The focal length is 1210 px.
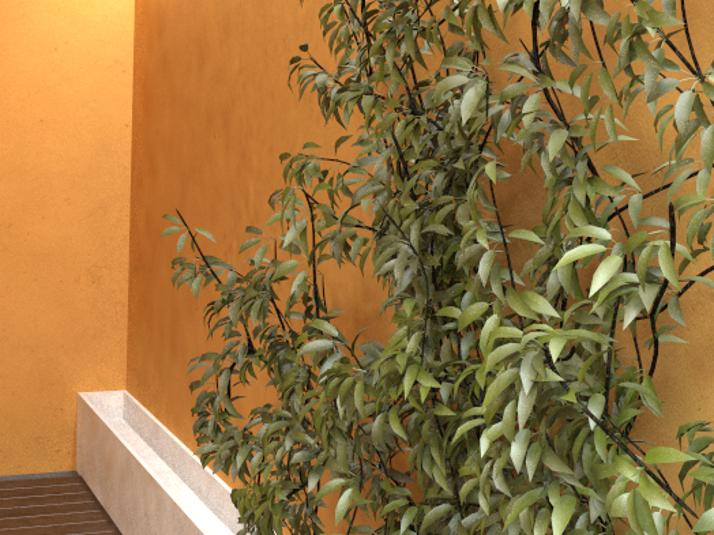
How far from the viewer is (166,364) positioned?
5419 mm

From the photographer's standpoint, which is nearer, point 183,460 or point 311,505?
point 311,505

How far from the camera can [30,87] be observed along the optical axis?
5709mm

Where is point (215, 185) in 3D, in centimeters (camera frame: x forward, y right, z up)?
(474, -56, 32)

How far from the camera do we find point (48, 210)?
5.82m

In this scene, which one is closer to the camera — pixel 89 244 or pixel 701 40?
pixel 701 40

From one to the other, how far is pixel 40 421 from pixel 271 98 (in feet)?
8.47

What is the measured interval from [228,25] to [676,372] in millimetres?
2745

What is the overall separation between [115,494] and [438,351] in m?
3.14

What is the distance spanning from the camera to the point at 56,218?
5846mm

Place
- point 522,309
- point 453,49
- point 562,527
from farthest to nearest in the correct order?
1. point 453,49
2. point 522,309
3. point 562,527

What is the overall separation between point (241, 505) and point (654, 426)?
120 cm

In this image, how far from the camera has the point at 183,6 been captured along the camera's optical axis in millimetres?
5113

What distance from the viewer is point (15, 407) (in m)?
5.89

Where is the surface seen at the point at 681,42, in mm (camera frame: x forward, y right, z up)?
(2267, 592, 414)

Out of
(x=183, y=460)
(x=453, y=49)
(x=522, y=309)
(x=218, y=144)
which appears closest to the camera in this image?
(x=522, y=309)

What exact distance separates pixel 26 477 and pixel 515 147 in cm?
393

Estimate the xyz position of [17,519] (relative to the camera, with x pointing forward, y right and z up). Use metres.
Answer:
(5.27, -1.50, -1.11)

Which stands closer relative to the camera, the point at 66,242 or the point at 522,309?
the point at 522,309

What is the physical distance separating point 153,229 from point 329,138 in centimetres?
208

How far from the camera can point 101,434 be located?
18.1 ft

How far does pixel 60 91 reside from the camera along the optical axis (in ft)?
18.9

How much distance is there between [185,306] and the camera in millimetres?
5136
